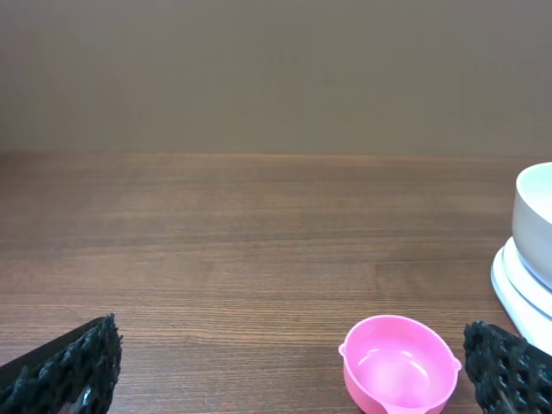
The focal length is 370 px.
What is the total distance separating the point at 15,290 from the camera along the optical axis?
35.7 centimetres

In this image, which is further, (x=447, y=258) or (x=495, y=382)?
(x=447, y=258)

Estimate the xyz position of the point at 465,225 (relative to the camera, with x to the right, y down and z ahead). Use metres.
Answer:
(0.225, 0.023, 0.428)

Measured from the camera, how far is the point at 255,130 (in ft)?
1.978

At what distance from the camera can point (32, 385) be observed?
0.220ft

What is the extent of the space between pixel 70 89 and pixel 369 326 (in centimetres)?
56.3

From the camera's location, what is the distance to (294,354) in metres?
0.287

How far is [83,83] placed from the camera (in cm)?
58.1

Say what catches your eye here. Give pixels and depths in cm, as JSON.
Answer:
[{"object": "pink scoop", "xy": [398, 362], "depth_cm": 26.2}, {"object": "brown wall", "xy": [301, 69], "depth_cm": 55.0}]

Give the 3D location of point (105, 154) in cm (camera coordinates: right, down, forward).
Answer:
(-27.5, -8.5, 62.3)

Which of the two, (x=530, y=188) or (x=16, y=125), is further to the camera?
(x=16, y=125)

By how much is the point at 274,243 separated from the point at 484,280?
0.216 metres

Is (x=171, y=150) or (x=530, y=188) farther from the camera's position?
(x=171, y=150)

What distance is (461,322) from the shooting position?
1.006 feet

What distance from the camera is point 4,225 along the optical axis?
0.450 metres

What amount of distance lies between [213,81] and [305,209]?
25.3 centimetres

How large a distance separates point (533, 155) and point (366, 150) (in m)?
0.283

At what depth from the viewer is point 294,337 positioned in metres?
0.301
